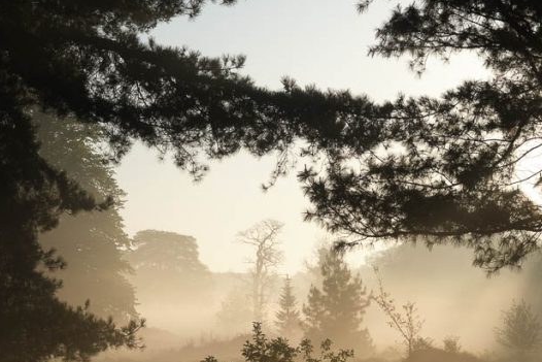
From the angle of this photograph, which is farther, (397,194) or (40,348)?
(40,348)

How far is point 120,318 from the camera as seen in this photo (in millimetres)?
34690

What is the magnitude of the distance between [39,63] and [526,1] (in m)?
6.69

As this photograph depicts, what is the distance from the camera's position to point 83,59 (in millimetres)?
9819

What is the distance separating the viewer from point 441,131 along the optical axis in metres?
9.20

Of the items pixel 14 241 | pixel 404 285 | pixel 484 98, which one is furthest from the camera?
pixel 404 285

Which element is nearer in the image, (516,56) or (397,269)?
(516,56)

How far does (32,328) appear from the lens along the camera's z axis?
10.8 metres

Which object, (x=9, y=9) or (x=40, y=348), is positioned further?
(x=40, y=348)

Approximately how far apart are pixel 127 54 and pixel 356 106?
3575mm

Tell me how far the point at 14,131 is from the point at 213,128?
3.46 metres

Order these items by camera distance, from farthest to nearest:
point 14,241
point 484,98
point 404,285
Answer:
point 404,285, point 14,241, point 484,98

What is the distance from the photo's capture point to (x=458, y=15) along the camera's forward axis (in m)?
9.28

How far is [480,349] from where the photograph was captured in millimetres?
46190

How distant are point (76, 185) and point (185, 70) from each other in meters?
4.18

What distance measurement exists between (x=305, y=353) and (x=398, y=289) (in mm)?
67658

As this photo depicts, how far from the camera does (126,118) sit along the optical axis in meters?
9.51

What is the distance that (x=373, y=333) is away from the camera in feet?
245

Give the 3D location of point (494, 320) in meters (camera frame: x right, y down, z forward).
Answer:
(21.79, 13.71, 62.58)

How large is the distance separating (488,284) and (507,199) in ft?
200

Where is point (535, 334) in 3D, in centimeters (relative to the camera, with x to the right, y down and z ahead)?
(1228, 719, 2983)

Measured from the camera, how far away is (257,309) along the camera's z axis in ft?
192

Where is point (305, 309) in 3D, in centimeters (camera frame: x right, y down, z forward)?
(200, 753, 3658)
